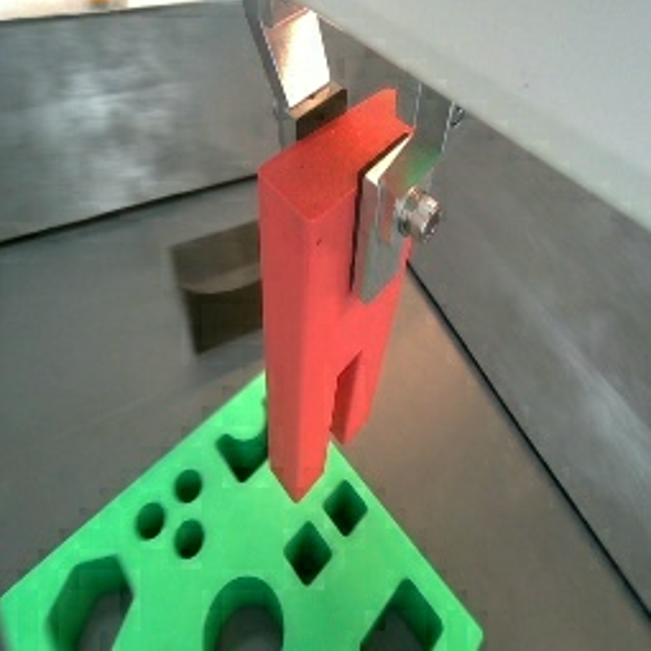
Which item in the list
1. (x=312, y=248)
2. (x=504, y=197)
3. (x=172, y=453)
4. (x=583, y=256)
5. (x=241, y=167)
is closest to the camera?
(x=312, y=248)

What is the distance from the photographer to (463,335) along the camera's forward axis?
47.0cm

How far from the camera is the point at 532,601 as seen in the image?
12.96 inches

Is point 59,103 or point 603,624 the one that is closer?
point 603,624

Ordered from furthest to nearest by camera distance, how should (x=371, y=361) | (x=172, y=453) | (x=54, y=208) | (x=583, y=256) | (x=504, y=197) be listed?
1. (x=54, y=208)
2. (x=504, y=197)
3. (x=583, y=256)
4. (x=172, y=453)
5. (x=371, y=361)

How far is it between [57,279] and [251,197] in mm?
268

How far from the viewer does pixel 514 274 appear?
1.477 ft

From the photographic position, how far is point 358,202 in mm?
123

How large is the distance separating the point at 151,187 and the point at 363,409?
46.7 cm

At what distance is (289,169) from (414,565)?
248 millimetres

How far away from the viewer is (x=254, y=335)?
18.00 inches

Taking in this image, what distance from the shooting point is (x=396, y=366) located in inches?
17.69

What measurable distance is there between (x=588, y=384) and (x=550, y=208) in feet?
0.495

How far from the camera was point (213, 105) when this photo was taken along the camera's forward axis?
592 millimetres

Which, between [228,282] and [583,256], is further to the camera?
[228,282]

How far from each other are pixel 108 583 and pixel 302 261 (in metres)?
0.284

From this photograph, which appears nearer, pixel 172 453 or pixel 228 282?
pixel 172 453

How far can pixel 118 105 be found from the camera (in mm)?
544

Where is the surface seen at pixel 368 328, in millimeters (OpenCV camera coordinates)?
(19, 1, 175)

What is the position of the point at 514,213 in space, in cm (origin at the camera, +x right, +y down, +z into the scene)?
(21.9, -9.8, 46.6)

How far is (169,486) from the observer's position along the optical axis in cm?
30.4

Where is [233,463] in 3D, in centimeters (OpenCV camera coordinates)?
(-8.2, 9.2, 35.3)

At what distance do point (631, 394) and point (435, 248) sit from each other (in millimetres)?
238
